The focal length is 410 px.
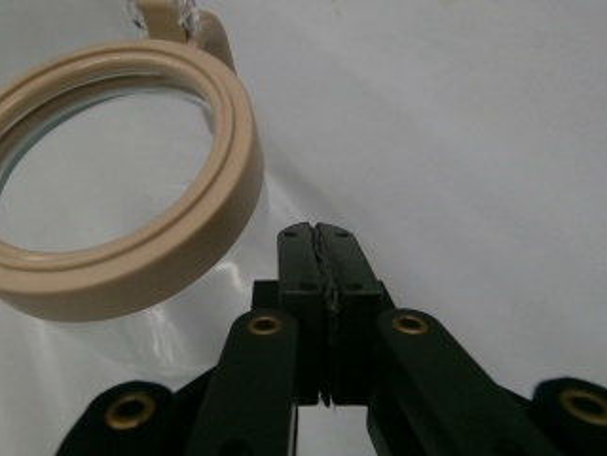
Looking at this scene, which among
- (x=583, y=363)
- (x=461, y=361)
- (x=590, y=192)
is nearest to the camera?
(x=461, y=361)

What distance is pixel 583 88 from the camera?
228 millimetres

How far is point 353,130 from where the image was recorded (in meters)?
0.217

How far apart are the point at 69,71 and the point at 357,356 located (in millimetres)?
108

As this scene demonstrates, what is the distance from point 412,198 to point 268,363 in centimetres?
14.9

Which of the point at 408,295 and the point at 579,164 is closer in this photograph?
the point at 408,295

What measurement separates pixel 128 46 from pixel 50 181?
0.418 ft

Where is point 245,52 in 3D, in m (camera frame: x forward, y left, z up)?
(0.252, 0.036, 0.108)

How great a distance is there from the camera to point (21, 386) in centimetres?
15.3

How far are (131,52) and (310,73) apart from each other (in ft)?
0.470

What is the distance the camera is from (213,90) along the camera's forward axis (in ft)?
0.338

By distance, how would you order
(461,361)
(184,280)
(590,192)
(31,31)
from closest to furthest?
(461,361)
(184,280)
(590,192)
(31,31)

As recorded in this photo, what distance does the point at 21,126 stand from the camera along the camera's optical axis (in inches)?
4.33

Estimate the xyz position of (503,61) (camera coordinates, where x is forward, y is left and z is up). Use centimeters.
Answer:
(24.1, -11.3, 9.5)

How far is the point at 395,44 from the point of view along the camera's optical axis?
25.2cm

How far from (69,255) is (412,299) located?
130mm

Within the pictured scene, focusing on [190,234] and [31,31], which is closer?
[190,234]

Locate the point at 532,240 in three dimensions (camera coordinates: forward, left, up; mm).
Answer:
(182, -98, -5)

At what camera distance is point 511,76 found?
234 millimetres

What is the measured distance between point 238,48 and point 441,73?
0.401 ft

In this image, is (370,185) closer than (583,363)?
No

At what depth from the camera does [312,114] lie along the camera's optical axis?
0.223m

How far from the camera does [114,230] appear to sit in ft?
0.622
